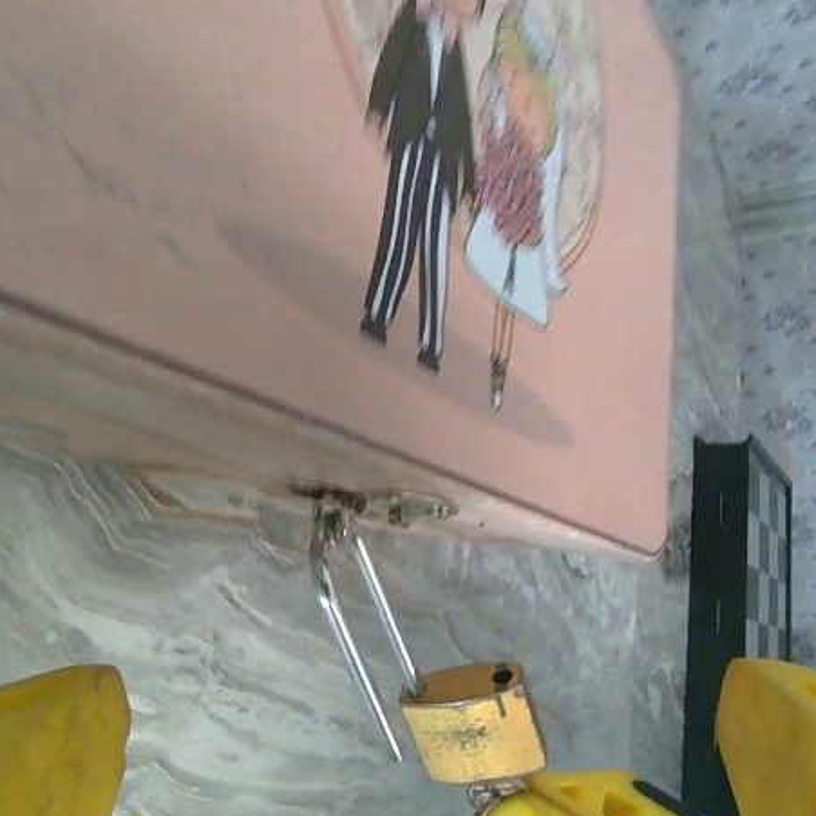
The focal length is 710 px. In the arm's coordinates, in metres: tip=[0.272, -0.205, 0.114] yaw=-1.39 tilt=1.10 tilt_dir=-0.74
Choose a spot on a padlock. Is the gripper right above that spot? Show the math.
Padlock: pixel (471, 721)
Where the gripper would land: (18, 628)
Error right in the picture ≈ 0.064 m
Error up in the picture ≈ -0.022 m
Picture right, in the arm's axes = (cos(yaw), sin(yaw)) = (cos(-1.39), sin(-1.39)) = (0.180, -0.984)
Picture up, in the arm's axes = (-sin(yaw), cos(yaw)) = (0.984, 0.180)
Move = error right * picture right + error up * picture up = 0.064 * (0.180, -0.984) + (-0.022) * (0.984, 0.180) = (-0.010, -0.067) m
Target = tip + move = (0.272, -0.205) + (-0.010, -0.067) = (0.262, -0.272) m
Length of the move = sqrt((-0.010)^2 + (-0.067)^2) = 0.068 m
Lined up (within 0.02 m)? 0.068 >= 0.02, so no
